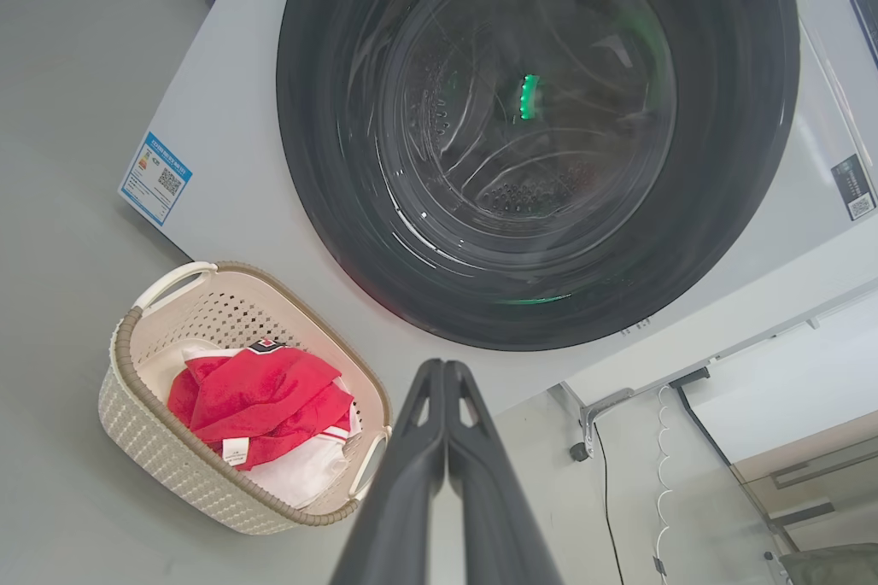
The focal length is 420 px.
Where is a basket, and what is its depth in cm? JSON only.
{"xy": [234, 308], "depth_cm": 49.6}
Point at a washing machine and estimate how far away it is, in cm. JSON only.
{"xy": [515, 176], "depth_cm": 45.1}
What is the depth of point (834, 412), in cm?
262.7
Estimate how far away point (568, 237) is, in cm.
45.2
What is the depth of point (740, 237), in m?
0.407
